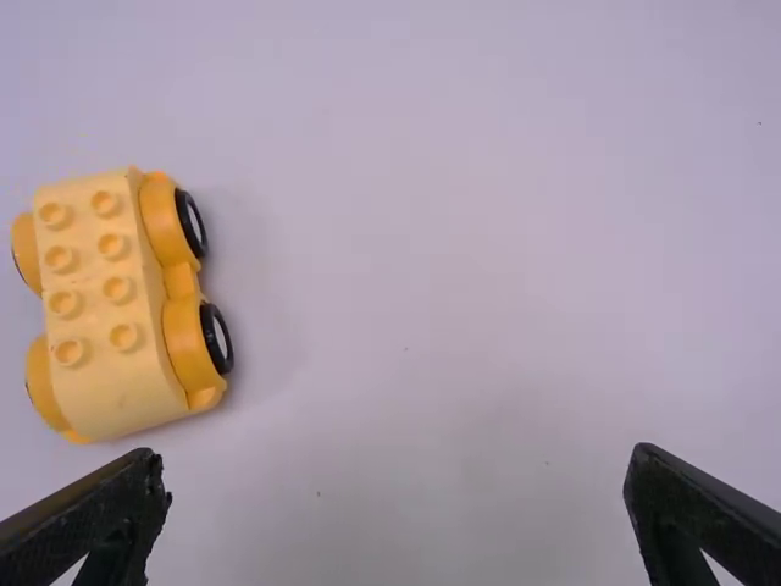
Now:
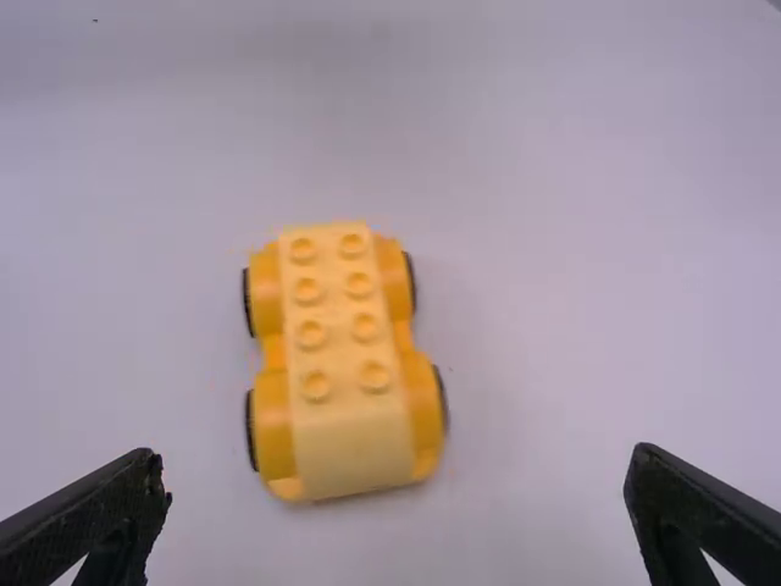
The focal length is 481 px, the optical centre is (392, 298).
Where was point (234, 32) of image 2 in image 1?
out of view
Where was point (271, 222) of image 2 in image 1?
[61, 163]
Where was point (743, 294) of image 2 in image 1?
[540, 190]
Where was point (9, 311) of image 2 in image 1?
out of view
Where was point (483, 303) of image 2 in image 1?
[282, 228]
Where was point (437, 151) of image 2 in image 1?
[241, 56]
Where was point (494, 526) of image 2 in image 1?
[282, 434]
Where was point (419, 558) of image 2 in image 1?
[216, 468]
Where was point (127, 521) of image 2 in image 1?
on the gripper
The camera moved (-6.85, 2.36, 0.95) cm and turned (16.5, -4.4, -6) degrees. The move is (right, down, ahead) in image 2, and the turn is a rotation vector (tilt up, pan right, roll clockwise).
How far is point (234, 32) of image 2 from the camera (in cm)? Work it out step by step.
In image 1: out of view, so can't triangulate
Depth: about 30.0 cm
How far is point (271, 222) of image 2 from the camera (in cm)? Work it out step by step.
In image 1: (61, 163)
Lens distortion: small
With the camera's turn undone = (61, 163) rotated by (-16.5, 4.4, 6) degrees = (133, 279)
Shift in x = 133 - 271 = -138 px
Pixels from centre = 133 - 392 = -259 px
Depth = (focal length * move right - pixels from centre * move ahead) / shift = (481 * (-6.85) - (-259) * 0.95) / (-138) = (-3294.85 - (-246.05)) / (-138) = -3048.8 / (-138) = 22.1 cm
